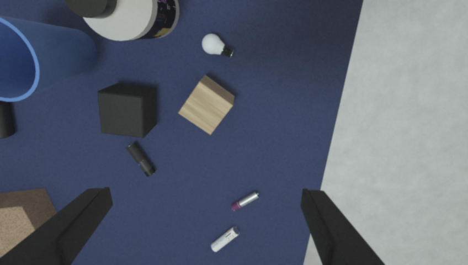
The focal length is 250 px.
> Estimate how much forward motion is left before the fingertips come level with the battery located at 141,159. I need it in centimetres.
21.7
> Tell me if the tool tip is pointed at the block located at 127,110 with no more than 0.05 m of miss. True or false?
False.
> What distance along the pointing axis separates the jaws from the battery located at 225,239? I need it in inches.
8.4
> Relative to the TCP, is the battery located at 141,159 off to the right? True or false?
False.
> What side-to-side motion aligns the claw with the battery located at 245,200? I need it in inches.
1.0 to the right
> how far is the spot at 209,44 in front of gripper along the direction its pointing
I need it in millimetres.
206
